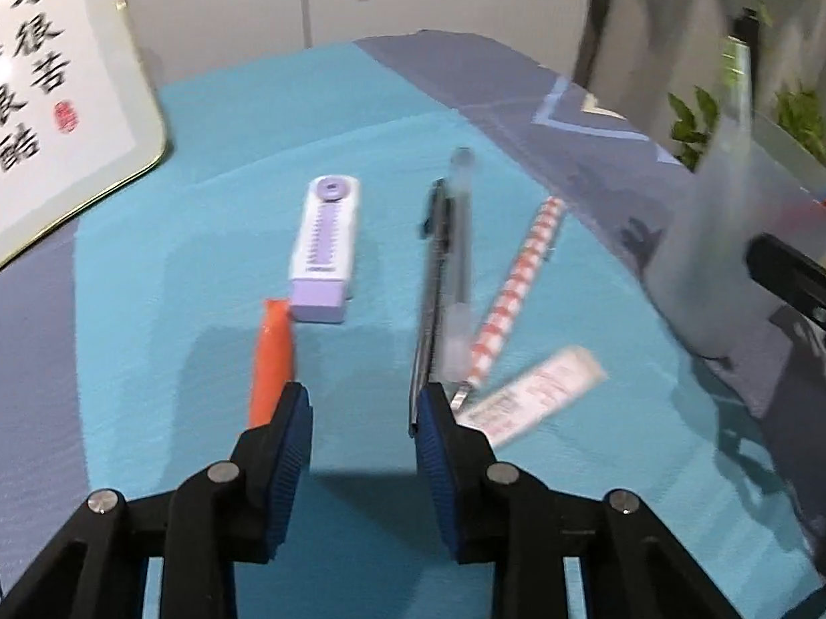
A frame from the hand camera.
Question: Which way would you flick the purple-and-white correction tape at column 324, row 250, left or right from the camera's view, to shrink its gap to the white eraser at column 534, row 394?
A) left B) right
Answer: B

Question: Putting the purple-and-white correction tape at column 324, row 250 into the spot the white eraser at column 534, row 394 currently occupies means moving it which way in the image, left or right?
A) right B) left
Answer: A

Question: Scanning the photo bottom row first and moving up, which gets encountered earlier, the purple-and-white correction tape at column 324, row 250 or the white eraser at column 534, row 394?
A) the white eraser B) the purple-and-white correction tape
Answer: A

